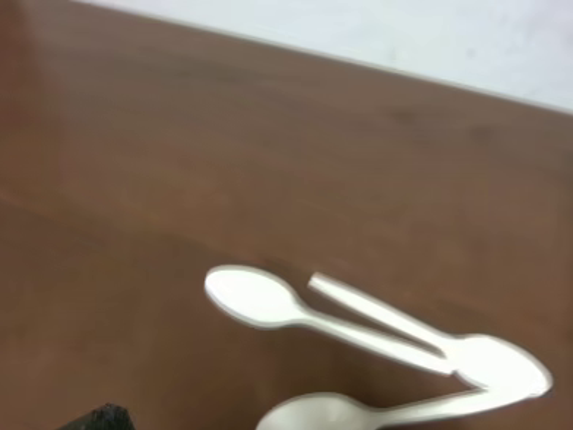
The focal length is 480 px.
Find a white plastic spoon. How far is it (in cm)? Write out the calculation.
Pixel: (252, 294)
Endpoints: (207, 278), (447, 374)
Apparent size = √((447 - 207)² + (374 - 278)²) = 258 px
Real size ≈ 16.7 cm
Distance from the camera = focal length × real size / apparent size = 480 × 16.7 / 258 = 31.1 cm
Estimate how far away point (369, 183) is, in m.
0.423
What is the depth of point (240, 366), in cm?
28.5
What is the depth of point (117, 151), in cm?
40.7
